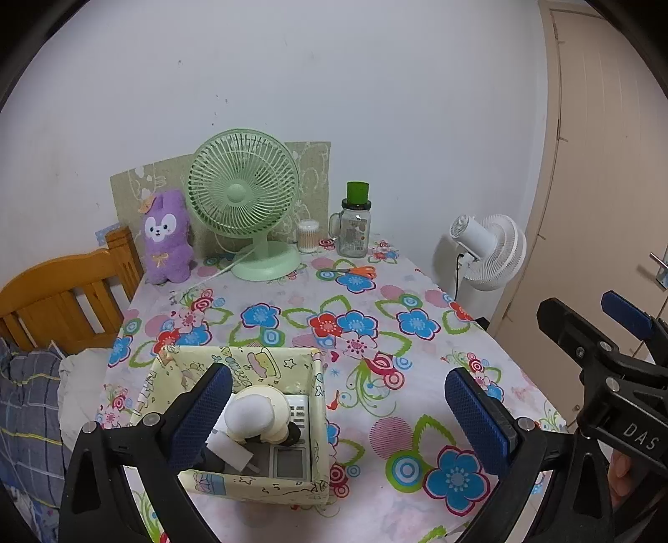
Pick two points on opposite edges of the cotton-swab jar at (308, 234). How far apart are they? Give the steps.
Real size ~ 8.9 cm
Endpoints: (308, 219), (308, 253)
Size in pixels = 253 - 219 = 34 px
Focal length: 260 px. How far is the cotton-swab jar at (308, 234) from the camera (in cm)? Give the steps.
Depth = focal length * real size / size in pixels = 260 * 8.9 / 34 = 68.1 cm
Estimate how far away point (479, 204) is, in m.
0.876
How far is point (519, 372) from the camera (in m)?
0.347
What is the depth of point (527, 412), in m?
0.280
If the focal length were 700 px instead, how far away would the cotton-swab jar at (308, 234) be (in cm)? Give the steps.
Depth = focal length * real size / size in pixels = 700 * 8.9 / 34 = 183.2 cm
